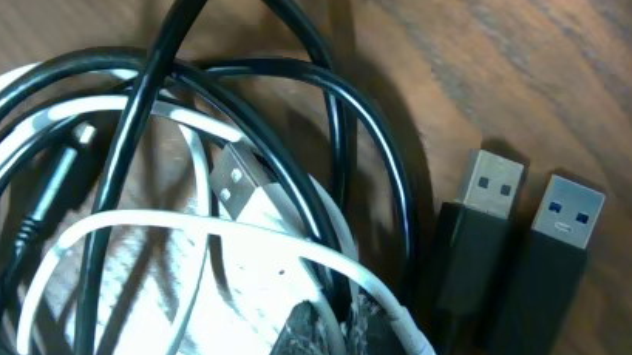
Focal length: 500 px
* **camera-nearest of pixel (280, 42) and pixel (277, 243):** Pixel (277, 243)
* **pixel (455, 108) distance to camera:** 0.11 metres
* **depth order pixel (0, 250) vs pixel (363, 338) - farther:** Pixel (0, 250)
* **range pixel (277, 243) to pixel (280, 42):** 0.05 metres
* **pixel (363, 338) to pixel (79, 150) straight line:** 0.08 metres
* **pixel (586, 275) ↔ pixel (0, 250) distance:** 0.14 metres
* **measured depth of pixel (586, 275):** 0.11 metres
* **pixel (79, 150) depth:** 0.12 metres
